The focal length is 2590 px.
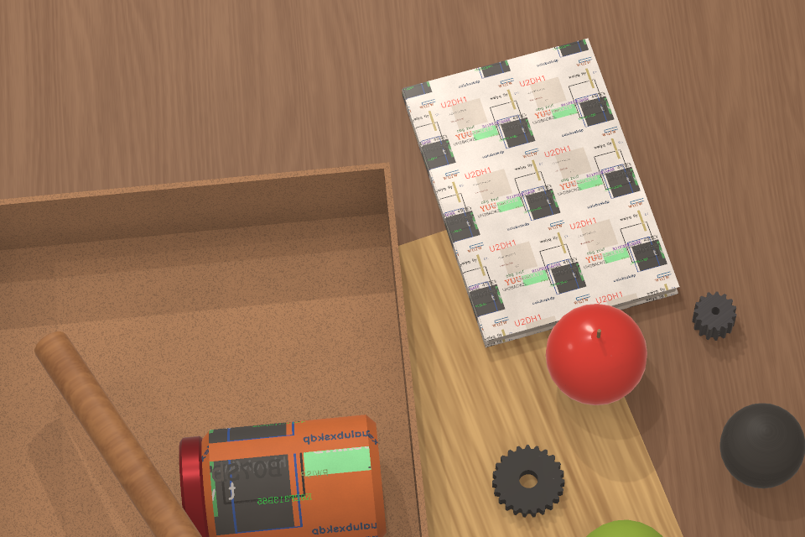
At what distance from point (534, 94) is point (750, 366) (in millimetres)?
252

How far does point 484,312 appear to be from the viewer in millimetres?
1791

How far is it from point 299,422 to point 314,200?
7.08 inches

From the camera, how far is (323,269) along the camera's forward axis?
1.818 m

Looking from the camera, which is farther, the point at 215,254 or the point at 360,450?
the point at 215,254

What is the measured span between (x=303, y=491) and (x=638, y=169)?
36.4cm

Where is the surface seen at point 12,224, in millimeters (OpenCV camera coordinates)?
(-270, -30, 1793)

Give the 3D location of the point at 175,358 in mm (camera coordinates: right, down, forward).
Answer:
(-157, 62, 1793)

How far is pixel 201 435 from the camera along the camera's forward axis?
1769mm

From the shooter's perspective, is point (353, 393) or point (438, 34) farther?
point (438, 34)

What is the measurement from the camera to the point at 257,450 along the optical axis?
1.676 metres

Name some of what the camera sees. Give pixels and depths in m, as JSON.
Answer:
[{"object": "gear", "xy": [521, 494], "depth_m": 1.741}]

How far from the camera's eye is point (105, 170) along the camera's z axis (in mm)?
1857

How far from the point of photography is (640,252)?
180.8 centimetres

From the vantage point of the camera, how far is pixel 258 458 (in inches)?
65.83

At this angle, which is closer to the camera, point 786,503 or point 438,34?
point 786,503

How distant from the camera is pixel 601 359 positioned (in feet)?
5.654

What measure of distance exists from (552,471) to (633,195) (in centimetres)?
21.3
